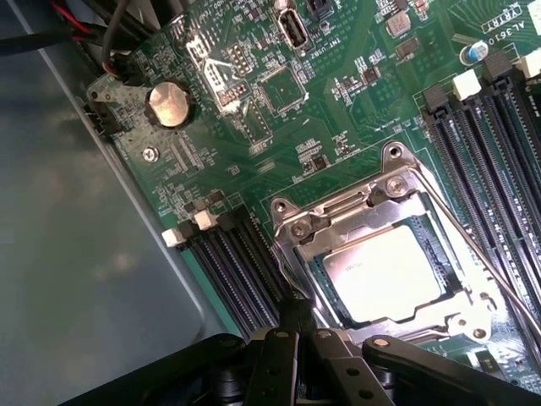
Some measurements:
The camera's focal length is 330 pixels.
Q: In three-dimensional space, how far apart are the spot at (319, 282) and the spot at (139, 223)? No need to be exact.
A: 4 inches
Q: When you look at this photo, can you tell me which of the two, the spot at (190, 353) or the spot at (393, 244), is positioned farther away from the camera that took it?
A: the spot at (393, 244)
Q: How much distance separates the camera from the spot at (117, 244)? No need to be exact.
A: 6 inches
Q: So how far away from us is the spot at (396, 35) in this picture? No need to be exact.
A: 5 inches
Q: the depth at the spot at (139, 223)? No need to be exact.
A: 7 inches
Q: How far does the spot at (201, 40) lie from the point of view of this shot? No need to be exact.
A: 6 inches
